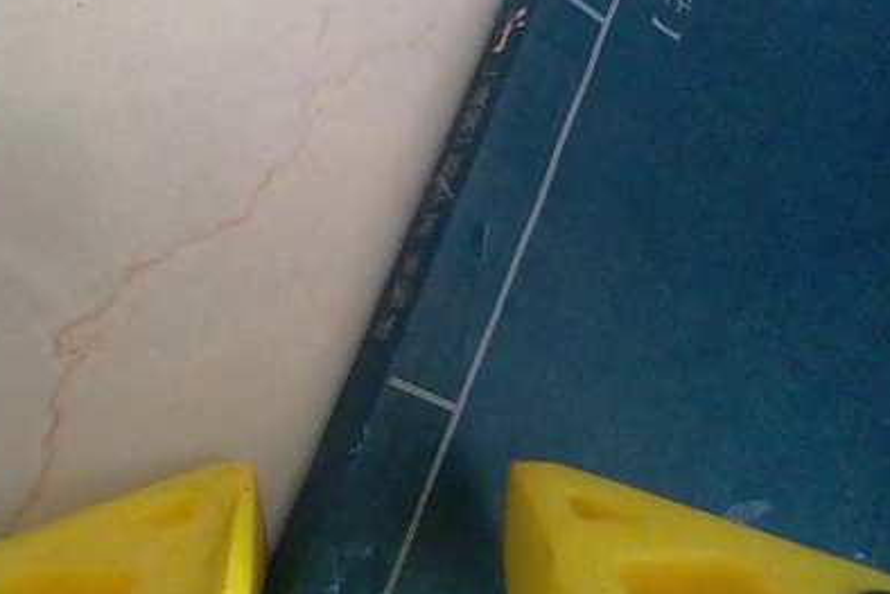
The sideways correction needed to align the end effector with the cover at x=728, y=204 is 0.044 metres right.
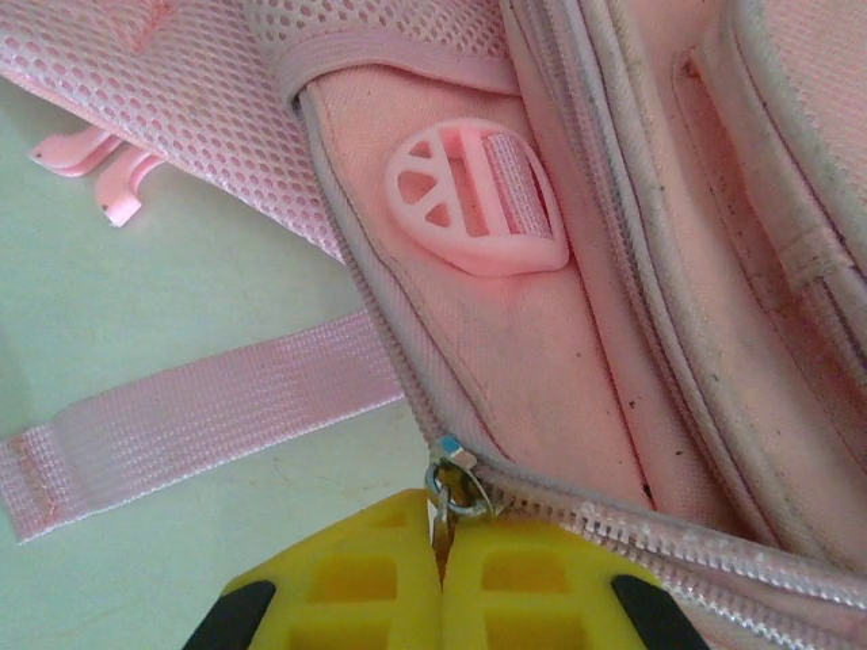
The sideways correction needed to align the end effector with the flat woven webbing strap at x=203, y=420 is 0.062 metres left.
